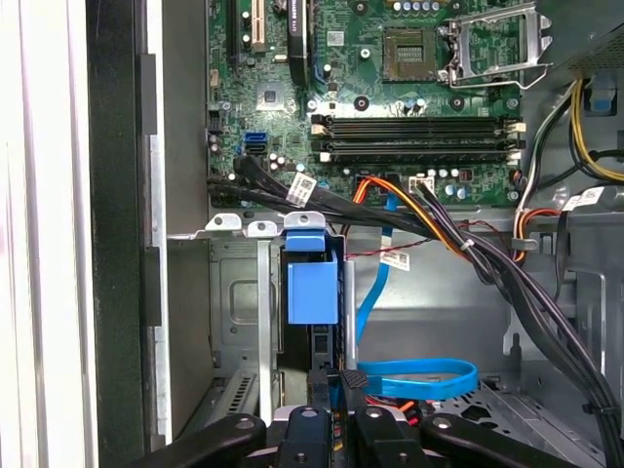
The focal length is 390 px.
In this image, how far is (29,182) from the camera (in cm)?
32.8

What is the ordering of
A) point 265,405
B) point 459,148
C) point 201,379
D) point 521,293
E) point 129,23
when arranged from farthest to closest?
point 459,148, point 201,379, point 521,293, point 265,405, point 129,23

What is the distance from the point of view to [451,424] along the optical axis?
4.30 inches

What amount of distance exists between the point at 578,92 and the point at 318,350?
0.279 m

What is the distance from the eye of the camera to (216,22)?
0.994 feet

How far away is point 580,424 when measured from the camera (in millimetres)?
242

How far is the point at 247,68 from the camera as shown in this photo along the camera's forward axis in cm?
30.4

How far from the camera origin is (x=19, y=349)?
329mm

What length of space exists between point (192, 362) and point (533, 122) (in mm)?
319

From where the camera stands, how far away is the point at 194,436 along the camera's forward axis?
9.9cm

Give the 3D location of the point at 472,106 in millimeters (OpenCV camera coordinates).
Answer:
(128, -105, 304)

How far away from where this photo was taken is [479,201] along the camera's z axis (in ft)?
1.005

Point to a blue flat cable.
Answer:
(420, 378)

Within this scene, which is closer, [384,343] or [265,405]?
[265,405]

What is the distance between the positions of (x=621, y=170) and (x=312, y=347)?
0.308m

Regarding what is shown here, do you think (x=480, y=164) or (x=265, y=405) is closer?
(x=265, y=405)

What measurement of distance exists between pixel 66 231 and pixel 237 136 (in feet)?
0.559

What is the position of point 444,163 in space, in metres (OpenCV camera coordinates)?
(0.104, -0.059, 0.299)
